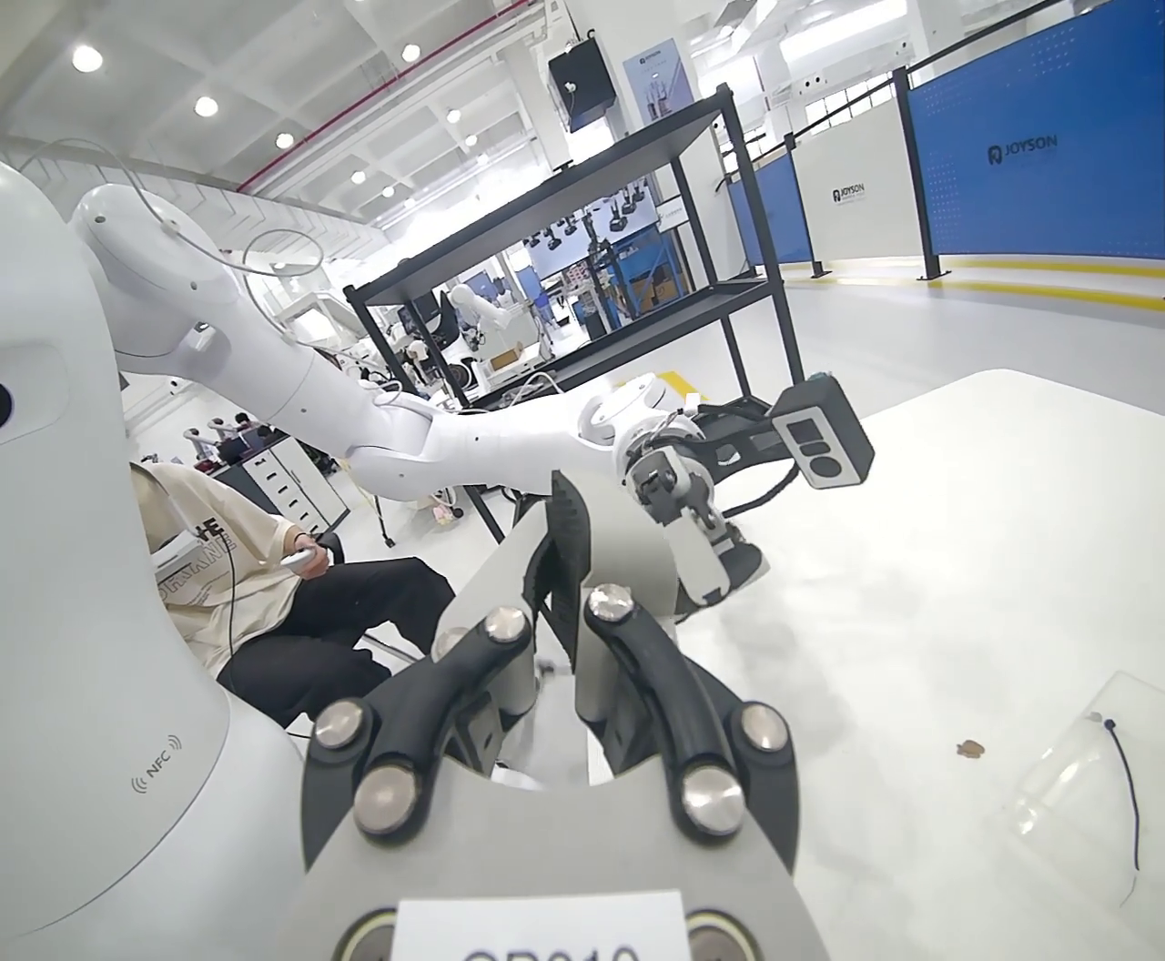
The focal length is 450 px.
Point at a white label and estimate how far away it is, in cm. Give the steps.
Pixel: (644, 925)
Edges: (397, 925), (685, 925)
Size in pixels = 685 - 397 = 288 px
Real size ≈ 3.2 cm
Distance from the camera = focal length * real size / size in pixels = 450 * 3.2 / 288 = 5.0 cm
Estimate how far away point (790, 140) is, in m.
2.181
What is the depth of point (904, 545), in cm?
37.3
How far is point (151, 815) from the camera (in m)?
0.245
